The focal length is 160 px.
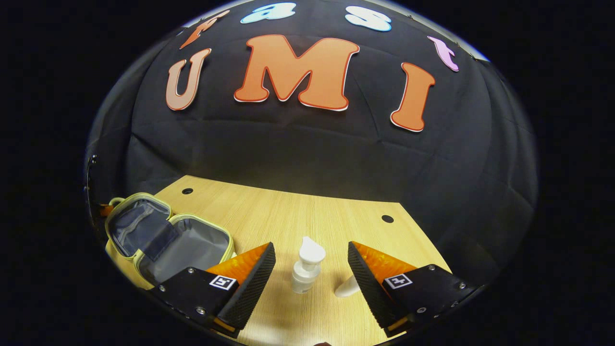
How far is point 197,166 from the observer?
1.729 feet

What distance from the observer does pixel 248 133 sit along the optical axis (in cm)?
45.4

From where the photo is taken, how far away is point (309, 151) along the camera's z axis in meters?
0.494

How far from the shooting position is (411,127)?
1.373 ft

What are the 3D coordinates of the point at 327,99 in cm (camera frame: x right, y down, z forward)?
(5.4, -25.3, 38.5)

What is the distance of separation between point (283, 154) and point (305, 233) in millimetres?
294

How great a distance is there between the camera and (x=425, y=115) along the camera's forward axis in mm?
384

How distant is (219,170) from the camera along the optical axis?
544 mm

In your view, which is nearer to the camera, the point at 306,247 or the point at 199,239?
the point at 306,247

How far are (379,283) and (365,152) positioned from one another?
1.571ft

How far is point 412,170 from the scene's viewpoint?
1.718 ft

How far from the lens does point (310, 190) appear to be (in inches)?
23.44

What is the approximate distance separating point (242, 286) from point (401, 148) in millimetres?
584

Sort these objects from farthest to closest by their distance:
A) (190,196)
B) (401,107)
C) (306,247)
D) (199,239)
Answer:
(190,196) → (401,107) → (199,239) → (306,247)

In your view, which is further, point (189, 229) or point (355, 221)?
point (355, 221)

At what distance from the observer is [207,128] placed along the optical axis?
0.431 m

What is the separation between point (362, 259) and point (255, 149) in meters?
0.483

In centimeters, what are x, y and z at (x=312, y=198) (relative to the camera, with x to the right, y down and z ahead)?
(1.4, 9.3, 60.5)

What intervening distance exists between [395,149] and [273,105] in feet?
1.431

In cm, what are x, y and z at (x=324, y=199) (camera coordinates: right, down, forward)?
(6.2, 10.0, 60.6)

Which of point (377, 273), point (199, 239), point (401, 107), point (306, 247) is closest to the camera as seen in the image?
point (377, 273)

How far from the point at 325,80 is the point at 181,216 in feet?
1.890

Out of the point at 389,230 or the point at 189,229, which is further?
the point at 389,230
